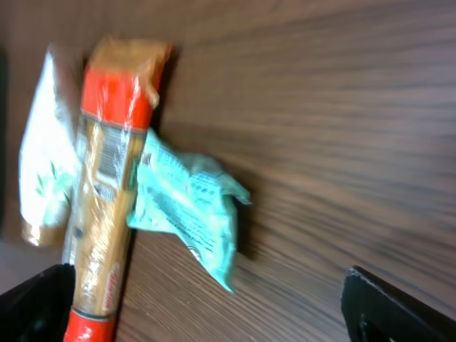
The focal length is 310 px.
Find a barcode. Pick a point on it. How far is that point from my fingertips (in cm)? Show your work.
Where the fingertips would meet: pixel (205, 283), depth: about 9.5 cm
Barcode: pixel (115, 143), depth: about 25.7 cm
Forward = object depth - fingertip depth = 25.7 - 9.5 = 16.2 cm
Right of the fingertips: about -7.6 cm
Down from the fingertips: about -5.6 cm
Distance = sqrt(forward^2 + right^2 + down^2) = sqrt(16.2^2 + (-7.6)^2 + (-5.6)^2) = 18.7 cm
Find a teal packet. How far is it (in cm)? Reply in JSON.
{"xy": [186, 190], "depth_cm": 20.0}
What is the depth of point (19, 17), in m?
0.464
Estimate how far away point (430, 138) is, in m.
0.144
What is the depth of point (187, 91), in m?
0.242
